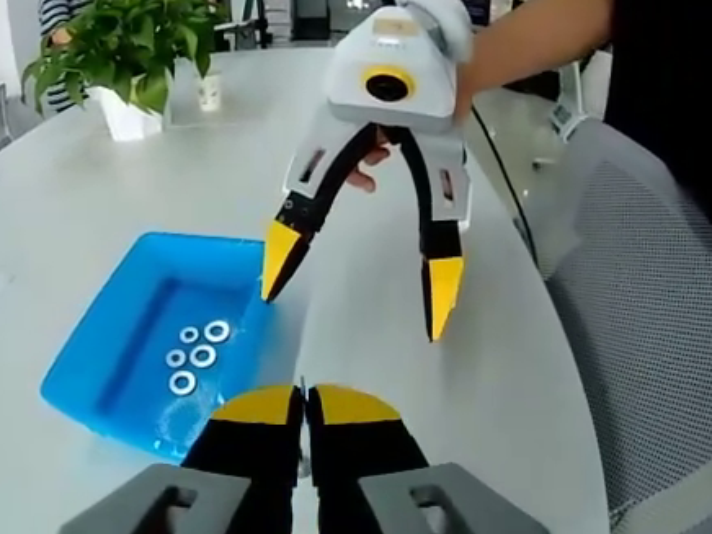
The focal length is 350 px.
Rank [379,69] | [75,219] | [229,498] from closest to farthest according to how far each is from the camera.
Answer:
[229,498], [379,69], [75,219]

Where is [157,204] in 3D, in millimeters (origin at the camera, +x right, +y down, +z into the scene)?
(-244, -74, 370)

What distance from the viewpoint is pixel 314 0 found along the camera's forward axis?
4571mm

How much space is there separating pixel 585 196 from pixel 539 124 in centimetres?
371.8

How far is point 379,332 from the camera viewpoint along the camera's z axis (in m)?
0.265

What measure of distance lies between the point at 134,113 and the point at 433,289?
613 millimetres

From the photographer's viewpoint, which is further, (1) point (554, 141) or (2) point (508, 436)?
(1) point (554, 141)

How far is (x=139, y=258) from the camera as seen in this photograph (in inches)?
9.43

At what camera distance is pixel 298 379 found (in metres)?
0.229

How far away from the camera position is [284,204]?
0.676ft

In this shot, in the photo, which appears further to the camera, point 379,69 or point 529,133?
point 529,133

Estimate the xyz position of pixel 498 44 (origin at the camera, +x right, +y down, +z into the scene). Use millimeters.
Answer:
(133, -185, 236)

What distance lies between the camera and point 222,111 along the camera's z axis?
0.639 metres

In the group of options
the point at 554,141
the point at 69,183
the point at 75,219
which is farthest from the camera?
the point at 554,141

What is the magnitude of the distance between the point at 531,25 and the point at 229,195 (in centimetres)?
38.5

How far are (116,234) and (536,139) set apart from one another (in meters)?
3.398

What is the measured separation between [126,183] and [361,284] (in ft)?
1.228

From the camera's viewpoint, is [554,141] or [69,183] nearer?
[69,183]

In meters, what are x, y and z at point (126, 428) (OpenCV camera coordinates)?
(-0.146, 0.115, 0.174)

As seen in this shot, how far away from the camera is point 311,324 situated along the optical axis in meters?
0.266

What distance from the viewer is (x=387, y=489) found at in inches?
2.22

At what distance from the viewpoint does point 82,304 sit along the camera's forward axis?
24.5 cm

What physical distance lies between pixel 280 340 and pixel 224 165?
0.313 meters
